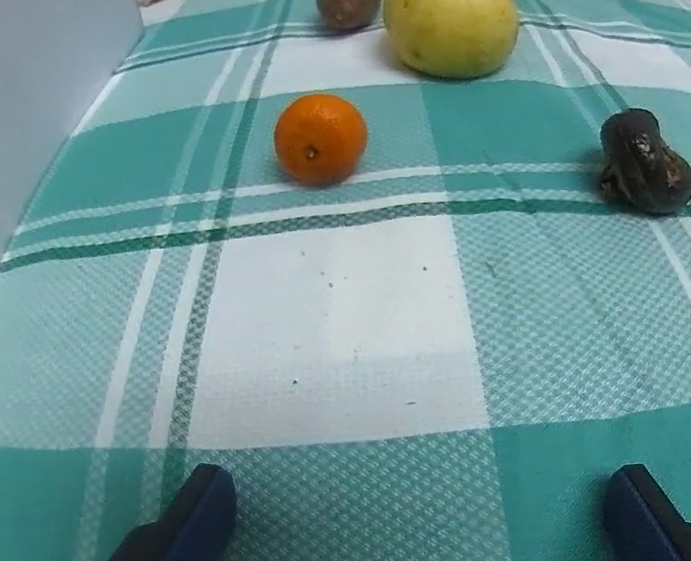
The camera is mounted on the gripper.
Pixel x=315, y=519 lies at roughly 10.9 cm from the camera.
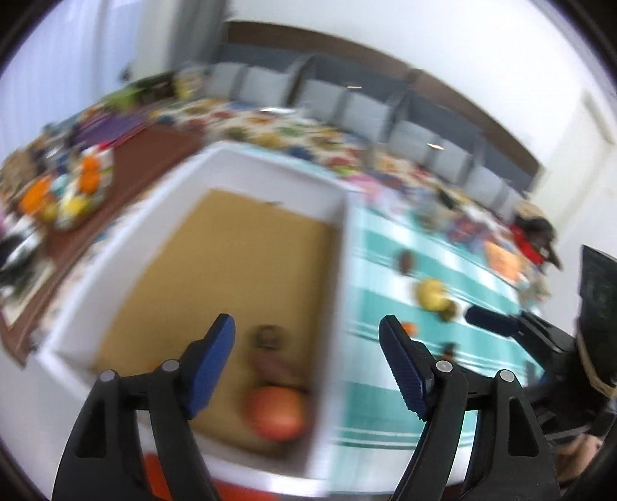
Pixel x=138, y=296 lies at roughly 28.7 cm from the camera.
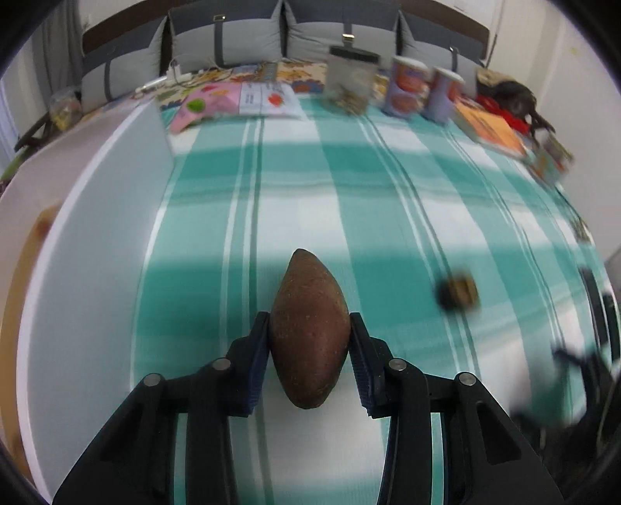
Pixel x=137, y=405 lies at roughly 4.8 cm from the camera.
